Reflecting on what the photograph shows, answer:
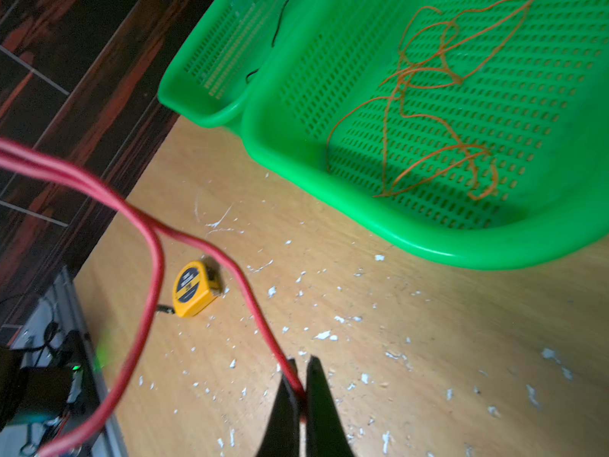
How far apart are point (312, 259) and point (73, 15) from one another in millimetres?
622

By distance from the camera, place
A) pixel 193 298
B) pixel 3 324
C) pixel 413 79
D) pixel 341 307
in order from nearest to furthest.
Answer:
pixel 341 307
pixel 413 79
pixel 193 298
pixel 3 324

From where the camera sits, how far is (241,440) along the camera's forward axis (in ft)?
0.759

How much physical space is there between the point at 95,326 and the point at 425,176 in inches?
21.07

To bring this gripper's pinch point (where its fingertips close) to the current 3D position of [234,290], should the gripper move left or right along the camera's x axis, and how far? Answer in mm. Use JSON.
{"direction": "left", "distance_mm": 80}

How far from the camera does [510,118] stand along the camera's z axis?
0.690 feet

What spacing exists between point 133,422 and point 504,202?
0.439m

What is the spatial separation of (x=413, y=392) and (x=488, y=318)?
0.071 meters

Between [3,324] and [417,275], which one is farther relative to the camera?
[3,324]

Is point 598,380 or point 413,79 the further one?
point 413,79

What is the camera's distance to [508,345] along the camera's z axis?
0.549 feet

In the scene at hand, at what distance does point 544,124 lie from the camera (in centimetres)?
19.7

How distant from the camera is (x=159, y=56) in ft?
1.889

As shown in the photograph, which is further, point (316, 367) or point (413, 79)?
point (413, 79)

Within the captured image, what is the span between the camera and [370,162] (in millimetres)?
264

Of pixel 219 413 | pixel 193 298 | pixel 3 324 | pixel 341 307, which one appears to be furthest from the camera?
pixel 3 324

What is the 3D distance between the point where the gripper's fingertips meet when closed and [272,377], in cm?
16.7

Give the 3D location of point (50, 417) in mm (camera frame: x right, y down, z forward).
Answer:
(-339, 236, 339)

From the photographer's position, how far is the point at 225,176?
396mm

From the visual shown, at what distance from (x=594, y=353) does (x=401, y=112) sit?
0.731 feet

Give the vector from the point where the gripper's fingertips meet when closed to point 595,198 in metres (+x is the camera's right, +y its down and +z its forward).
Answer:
(0.111, -0.060, 0.001)

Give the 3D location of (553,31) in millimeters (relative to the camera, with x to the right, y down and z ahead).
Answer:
(213, -159, 218)

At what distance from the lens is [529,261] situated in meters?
0.103

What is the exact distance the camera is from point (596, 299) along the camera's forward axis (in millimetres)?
155

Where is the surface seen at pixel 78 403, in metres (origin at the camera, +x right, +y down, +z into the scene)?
(-0.307, 0.222, 0.345)

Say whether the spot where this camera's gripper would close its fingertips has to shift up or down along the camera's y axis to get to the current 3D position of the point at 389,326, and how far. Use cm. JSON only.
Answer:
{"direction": "down", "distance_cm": 2.4}

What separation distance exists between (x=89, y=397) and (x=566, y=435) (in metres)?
0.497
